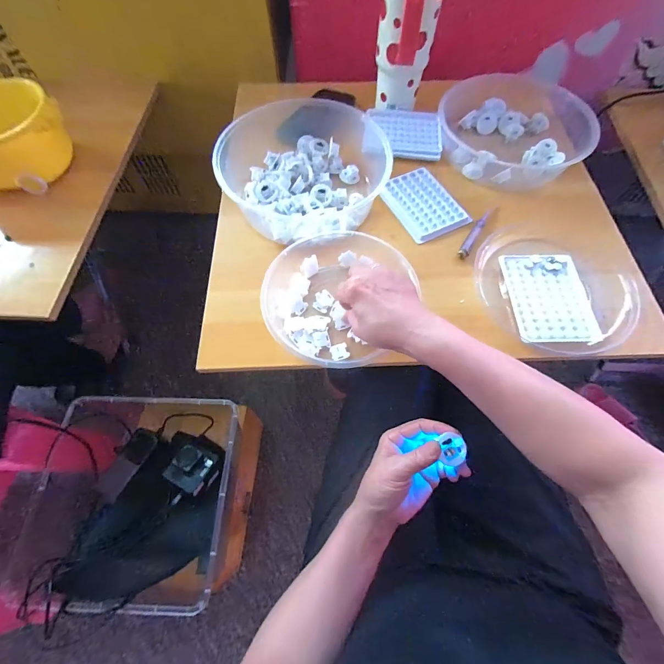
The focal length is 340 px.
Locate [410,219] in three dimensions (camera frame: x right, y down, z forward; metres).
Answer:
(0.118, -0.169, 0.504)

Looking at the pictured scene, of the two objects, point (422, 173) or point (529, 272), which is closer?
point (529, 272)

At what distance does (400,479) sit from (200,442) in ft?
1.438

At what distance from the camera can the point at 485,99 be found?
1.927 ft

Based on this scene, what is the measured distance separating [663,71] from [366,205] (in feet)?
2.406

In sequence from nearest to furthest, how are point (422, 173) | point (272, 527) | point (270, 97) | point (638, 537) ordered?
point (638, 537) < point (422, 173) < point (270, 97) < point (272, 527)

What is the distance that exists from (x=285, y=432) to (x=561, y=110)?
0.895 meters

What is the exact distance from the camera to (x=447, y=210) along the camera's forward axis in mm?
506

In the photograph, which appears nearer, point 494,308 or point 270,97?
point 494,308

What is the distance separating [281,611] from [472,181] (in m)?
0.628

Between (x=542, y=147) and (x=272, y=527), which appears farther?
(x=272, y=527)

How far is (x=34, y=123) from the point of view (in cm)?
53.9

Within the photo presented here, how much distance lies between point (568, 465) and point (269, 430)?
0.727 meters

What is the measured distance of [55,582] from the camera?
1.647 ft

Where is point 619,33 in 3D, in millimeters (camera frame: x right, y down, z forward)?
(549, -568, 644)

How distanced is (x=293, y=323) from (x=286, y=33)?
2.160 ft

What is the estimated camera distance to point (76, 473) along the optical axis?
1.947ft

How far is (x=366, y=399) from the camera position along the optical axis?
938 mm

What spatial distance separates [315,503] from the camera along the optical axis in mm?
874

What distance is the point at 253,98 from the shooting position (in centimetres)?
66.6

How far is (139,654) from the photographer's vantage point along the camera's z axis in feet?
2.342

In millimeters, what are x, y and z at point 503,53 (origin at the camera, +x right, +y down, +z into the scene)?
(350, -569, 690)

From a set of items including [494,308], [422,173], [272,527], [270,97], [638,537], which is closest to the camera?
[638,537]
